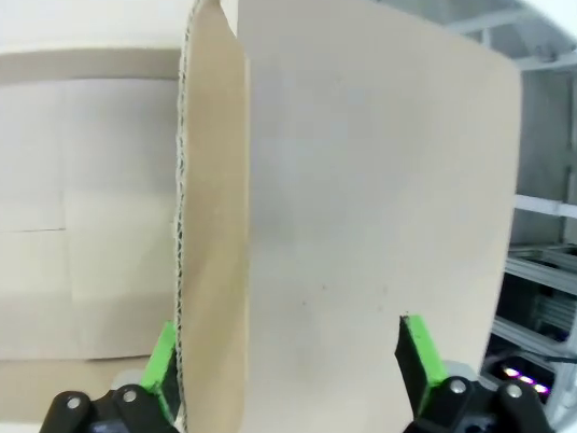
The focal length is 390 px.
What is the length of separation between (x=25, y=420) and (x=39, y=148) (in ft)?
0.70

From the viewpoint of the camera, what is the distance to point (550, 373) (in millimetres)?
1393

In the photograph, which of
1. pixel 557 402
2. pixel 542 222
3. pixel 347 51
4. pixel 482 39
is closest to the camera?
pixel 347 51

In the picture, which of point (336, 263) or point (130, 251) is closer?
point (130, 251)

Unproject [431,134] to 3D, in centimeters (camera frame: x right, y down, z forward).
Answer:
(15.9, -9.2, 40.9)

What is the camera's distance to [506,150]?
1.521 ft

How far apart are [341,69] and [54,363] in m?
0.39

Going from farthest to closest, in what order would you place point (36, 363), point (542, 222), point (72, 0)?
point (542, 222), point (36, 363), point (72, 0)

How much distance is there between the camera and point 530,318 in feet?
5.04

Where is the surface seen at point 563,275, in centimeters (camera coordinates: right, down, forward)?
(102.3, 21.5, 118.6)

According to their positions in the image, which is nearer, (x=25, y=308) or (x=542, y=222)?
(x=25, y=308)

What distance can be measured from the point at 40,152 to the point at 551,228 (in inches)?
89.64

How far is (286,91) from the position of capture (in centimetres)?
34.0

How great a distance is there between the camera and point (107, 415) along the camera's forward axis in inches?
3.44

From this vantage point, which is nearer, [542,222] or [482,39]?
[482,39]

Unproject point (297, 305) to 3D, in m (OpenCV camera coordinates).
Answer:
(0.009, 0.088, 0.379)

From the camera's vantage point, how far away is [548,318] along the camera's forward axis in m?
1.56

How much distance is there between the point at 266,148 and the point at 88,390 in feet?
0.85

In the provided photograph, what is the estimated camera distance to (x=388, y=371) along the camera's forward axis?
1.447ft

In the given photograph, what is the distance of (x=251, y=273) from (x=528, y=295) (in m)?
1.70

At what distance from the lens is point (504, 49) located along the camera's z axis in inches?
57.65

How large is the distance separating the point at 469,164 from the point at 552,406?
1.22 m

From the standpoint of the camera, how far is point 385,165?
1.285 feet
